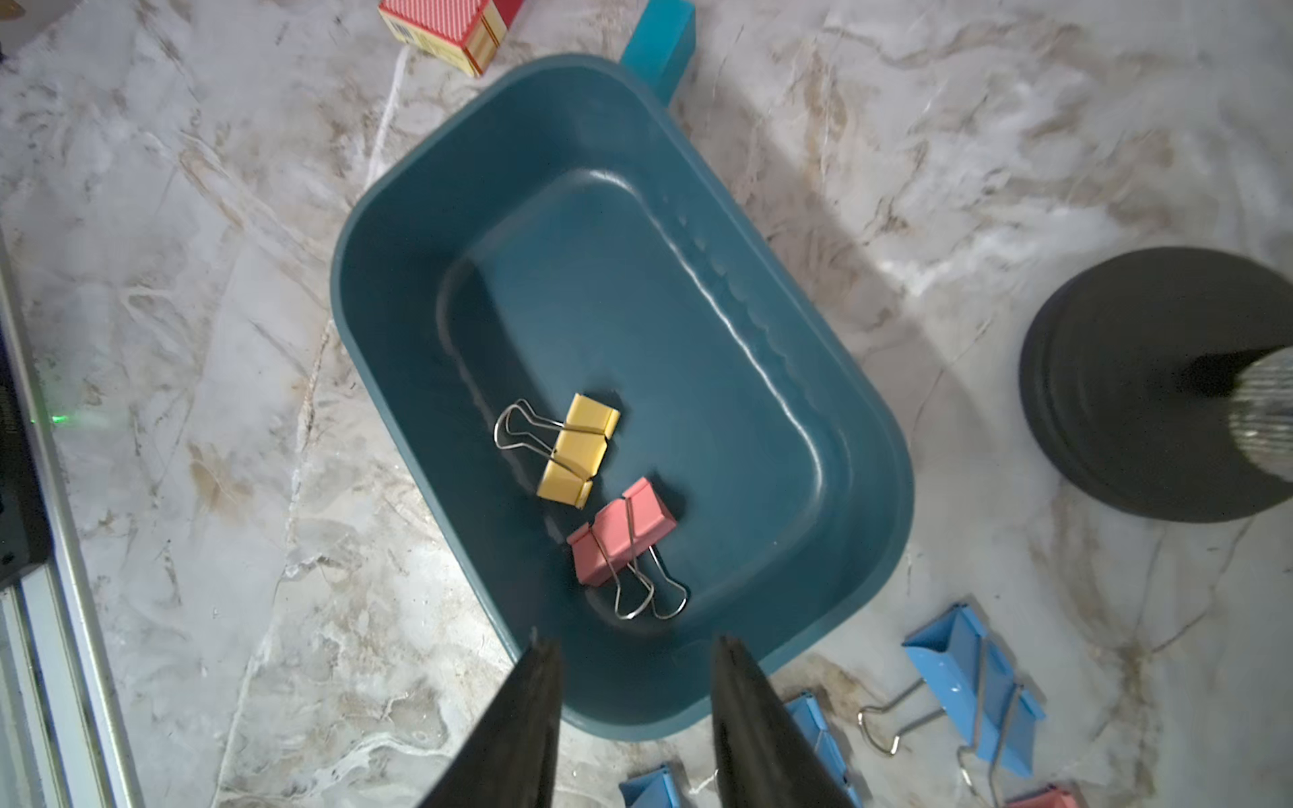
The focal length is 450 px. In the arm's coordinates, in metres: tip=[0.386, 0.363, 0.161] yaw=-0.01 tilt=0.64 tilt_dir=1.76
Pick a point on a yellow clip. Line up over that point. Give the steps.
Yellow clip: pixel (578, 447)
Spot straight below the gripper: (680, 556)
Error right in the picture: about -0.050 m
Error up in the picture: about 0.051 m
Picture right, in the arm's axes = (cos(yaw), sin(yaw)) = (cos(-0.01), sin(-0.01)) = (1.000, -0.010)
Picture up, in the arm's axes = (-sin(yaw), cos(yaw)) = (0.010, 1.000)
Move = error right * picture right + error up * picture up = -0.050 * (1.000, -0.010) + 0.051 * (0.010, 1.000) = (-0.049, 0.051) m
New position = tip + move = (0.386, 0.363) + (-0.049, 0.051) = (0.337, 0.414) m
Length of the move = sqrt((-0.049)^2 + 0.051^2) = 0.071 m
Lined up before moving (within 0.02 m)? 0.071 >= 0.02, so no
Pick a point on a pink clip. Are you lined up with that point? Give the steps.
Pink clip: pixel (617, 530)
Spot straight below the gripper: (680, 556)
Error right in the picture: about -0.030 m
Error up in the picture: about 0.013 m
Picture right, in the arm's axes = (cos(yaw), sin(yaw)) = (cos(-0.01), sin(-0.01)) = (1.000, -0.010)
Picture up, in the arm's axes = (-sin(yaw), cos(yaw)) = (0.010, 1.000)
Move = error right * picture right + error up * picture up = -0.030 * (1.000, -0.010) + 0.013 * (0.010, 1.000) = (-0.030, 0.013) m
New position = tip + move = (0.386, 0.363) + (-0.030, 0.013) = (0.356, 0.376) m
Length of the move = sqrt((-0.030)^2 + 0.013^2) = 0.033 m
Lined up (within 0.02 m)? 0.033 >= 0.02, so no
